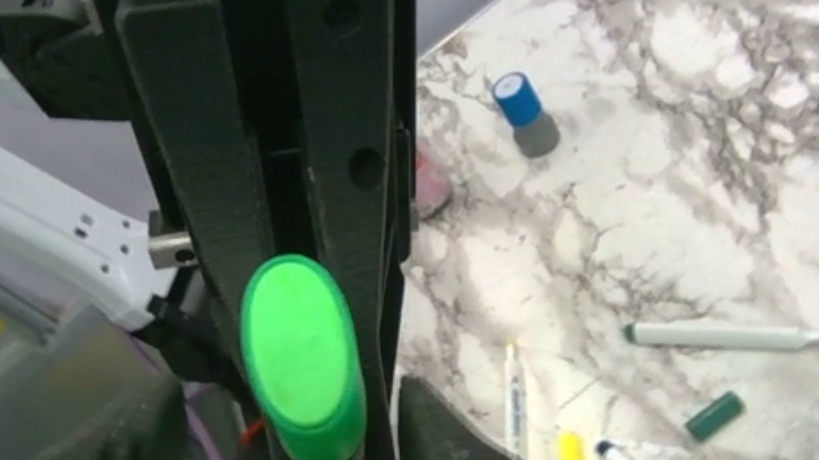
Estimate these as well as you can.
side offset the thin white pen near (685, 333) (centimetres) = right: 22.0
the green cap near (299, 349) from gripper fingertips (centimetres) = 2.4
end effector to the thin white pen near (685, 333) axial (centimetres) = 18.7
